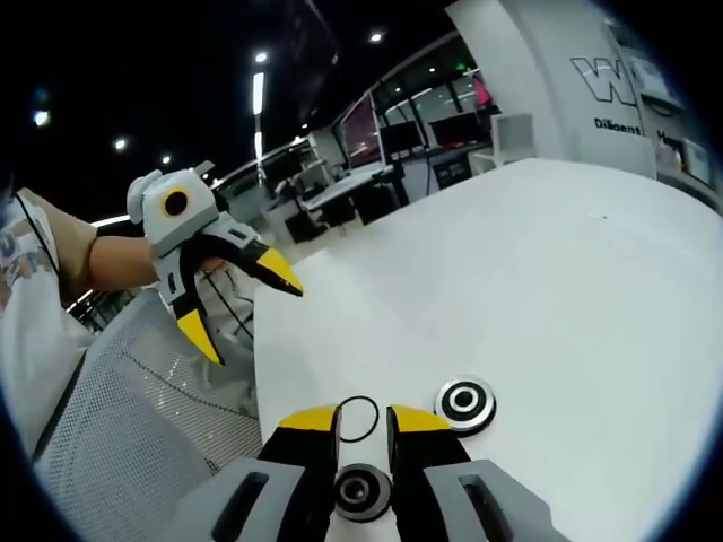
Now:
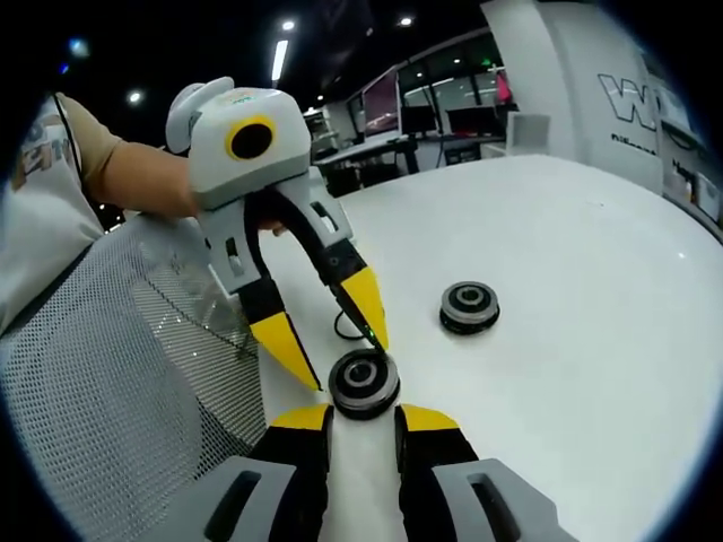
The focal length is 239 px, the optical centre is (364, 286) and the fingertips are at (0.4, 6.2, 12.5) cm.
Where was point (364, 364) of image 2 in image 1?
[358, 480]
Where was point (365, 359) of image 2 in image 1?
[359, 476]
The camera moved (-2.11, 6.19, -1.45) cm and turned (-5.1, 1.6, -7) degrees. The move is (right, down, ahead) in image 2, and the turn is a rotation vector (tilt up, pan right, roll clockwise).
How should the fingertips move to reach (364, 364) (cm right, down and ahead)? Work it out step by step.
Match in image 1: (358, 480)
Lens distortion: too large to triangulate
Depth by eye ≈ 13.5 cm
Right of the camera = (x - centre x) × depth / focal length = (364 - 364) × 13.5 / 239 = 0.0 cm
Down from the camera = (y - centre y) × depth / focal length = (364 - 286) × 13.5 / 239 = 4.4 cm
Offset = (right, down, depth) - fingertips = (0.0, 4.4, 13.5) - (0.4, 6.2, 12.5) = (-0.4, -1.8, 1.0) cm
Is that point where the fingertips would close? maybe
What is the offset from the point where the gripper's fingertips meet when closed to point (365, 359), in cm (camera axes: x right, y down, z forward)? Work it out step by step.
Match in image 1: (359, 476)
Lens distortion: too large to triangulate
Depth by eye ≈ 13.8 cm
Right of the camera = (x - centre x) × depth / focal length = (365 - 364) × 13.8 / 239 = 0.1 cm
Down from the camera = (y - centre y) × depth / focal length = (359 - 286) × 13.8 / 239 = 4.2 cm
Offset = (right, down, depth) - fingertips = (0.1, 4.2, 13.8) - (0.4, 6.2, 12.5) = (-0.3, -2.0, 1.3) cm
Is that point where the fingertips would close? no
